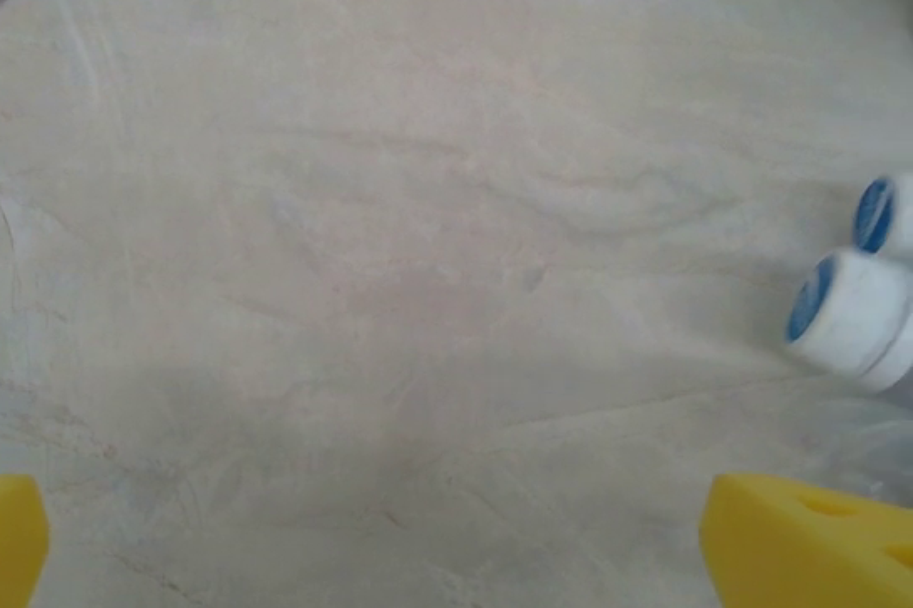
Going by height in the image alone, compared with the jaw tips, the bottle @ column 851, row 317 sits higher.
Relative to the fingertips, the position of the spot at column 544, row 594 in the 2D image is lower.
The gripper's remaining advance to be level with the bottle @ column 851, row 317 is 0.06 m.
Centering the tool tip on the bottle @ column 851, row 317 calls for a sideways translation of 0.11 m to the right.
